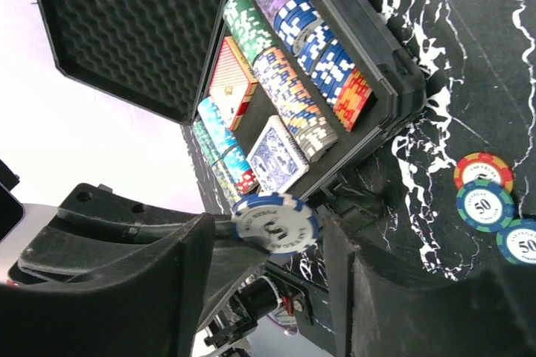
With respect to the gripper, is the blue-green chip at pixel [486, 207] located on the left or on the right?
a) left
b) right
b
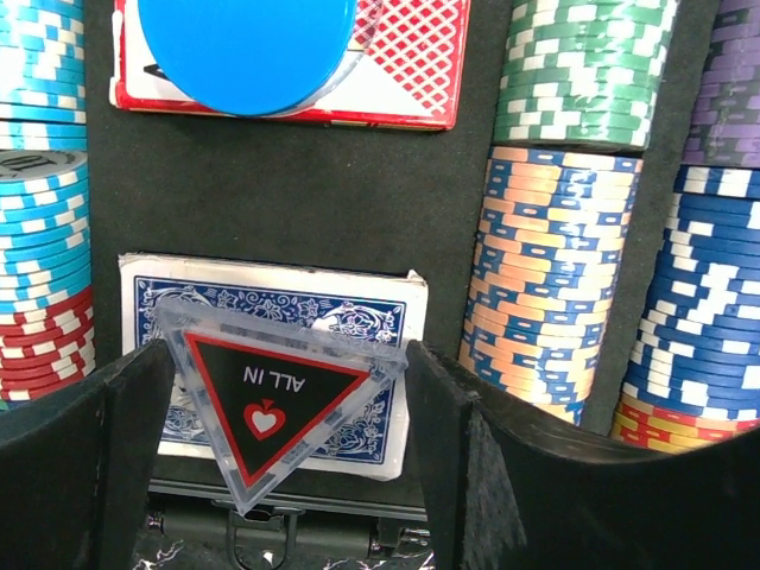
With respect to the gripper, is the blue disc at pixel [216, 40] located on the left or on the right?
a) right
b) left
b
